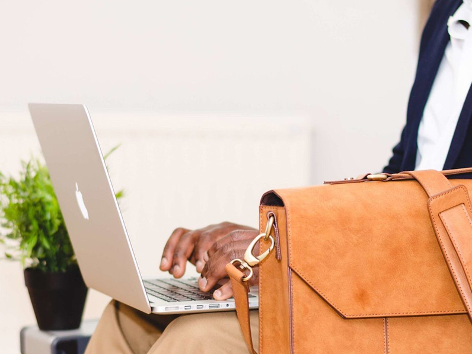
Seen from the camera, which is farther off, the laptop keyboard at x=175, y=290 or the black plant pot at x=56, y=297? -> the black plant pot
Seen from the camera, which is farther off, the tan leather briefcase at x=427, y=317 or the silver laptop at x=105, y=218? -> the silver laptop
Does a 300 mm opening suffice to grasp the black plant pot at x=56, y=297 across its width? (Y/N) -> Y
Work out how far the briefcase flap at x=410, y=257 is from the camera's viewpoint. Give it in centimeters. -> approx. 127 cm
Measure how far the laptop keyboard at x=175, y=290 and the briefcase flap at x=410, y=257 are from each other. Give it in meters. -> approx. 0.40 m
